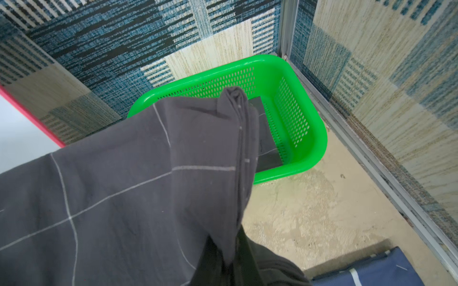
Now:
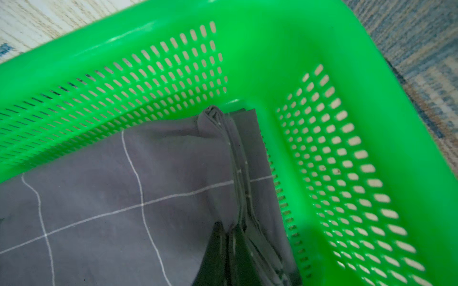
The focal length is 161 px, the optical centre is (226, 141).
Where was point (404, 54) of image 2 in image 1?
[328, 82]
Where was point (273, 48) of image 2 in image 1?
[271, 74]
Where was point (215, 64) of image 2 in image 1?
[251, 80]
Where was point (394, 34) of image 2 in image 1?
[323, 75]
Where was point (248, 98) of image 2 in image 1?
[263, 95]
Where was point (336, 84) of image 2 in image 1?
[286, 80]
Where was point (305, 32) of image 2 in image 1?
[278, 69]
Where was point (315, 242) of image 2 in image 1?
[288, 145]
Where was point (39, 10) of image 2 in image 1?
[189, 63]
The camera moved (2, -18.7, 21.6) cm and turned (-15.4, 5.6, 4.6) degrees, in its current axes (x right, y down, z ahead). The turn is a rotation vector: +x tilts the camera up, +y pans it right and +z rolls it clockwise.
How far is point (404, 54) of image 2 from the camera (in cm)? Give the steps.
In image 1: (328, 82)
Lens distortion: small, but non-square pixels can throw off triangulation
Depth by eye ≈ 17.1 cm
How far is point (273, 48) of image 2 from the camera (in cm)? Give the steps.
In image 1: (271, 74)
Lens distortion: small, but non-square pixels can throw off triangulation
Depth by eye ≈ 11.7 cm
